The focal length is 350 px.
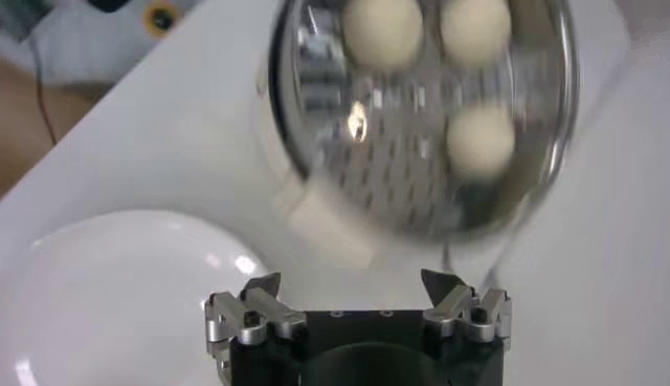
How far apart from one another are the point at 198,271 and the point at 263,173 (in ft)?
0.469

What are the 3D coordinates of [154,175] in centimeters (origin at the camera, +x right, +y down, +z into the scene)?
(-21.4, -2.7, 39.9)

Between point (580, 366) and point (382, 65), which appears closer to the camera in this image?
point (382, 65)

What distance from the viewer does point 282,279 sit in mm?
465

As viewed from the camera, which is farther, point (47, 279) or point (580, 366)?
point (580, 366)

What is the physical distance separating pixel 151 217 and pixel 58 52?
68.8 centimetres

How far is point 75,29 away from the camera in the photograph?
780 mm

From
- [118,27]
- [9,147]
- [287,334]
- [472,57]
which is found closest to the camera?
[287,334]

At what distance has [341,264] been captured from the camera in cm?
49.7

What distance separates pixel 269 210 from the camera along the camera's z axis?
1.485ft

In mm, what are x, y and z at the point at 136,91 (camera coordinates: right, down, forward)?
(-228, -122, 388)

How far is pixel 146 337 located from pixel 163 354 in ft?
0.098

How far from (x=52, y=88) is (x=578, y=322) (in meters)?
1.323

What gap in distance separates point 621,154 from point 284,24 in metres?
0.608

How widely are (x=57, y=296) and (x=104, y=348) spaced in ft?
0.254

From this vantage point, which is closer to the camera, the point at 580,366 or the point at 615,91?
the point at 580,366

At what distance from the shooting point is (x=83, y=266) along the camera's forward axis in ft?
1.214

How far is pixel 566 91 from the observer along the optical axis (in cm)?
35.0

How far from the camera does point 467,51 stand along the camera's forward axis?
0.343 meters

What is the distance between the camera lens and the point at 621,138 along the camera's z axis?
600 millimetres

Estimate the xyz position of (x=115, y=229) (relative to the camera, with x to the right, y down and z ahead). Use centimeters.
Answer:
(-24.0, 3.2, 37.0)

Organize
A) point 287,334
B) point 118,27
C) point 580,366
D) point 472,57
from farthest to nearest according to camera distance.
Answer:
point 118,27, point 580,366, point 472,57, point 287,334

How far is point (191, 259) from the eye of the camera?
1.340 ft
